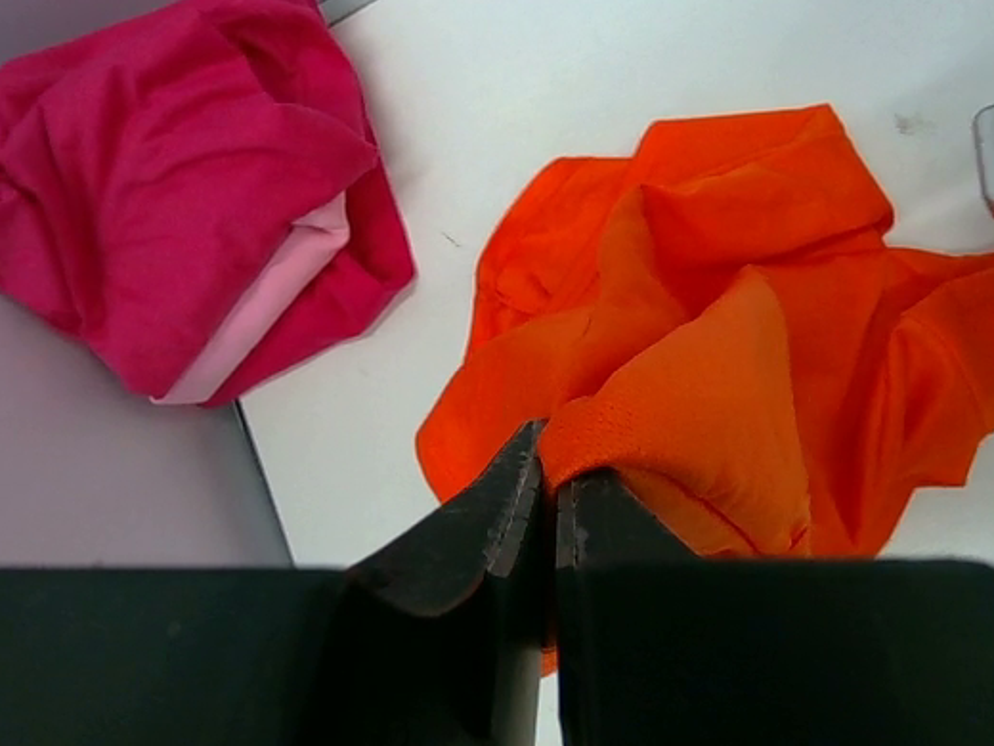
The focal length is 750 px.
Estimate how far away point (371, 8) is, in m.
0.534
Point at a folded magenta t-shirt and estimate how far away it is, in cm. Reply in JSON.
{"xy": [174, 169], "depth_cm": 42.6}
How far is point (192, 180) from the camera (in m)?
0.424
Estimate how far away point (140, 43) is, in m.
0.428
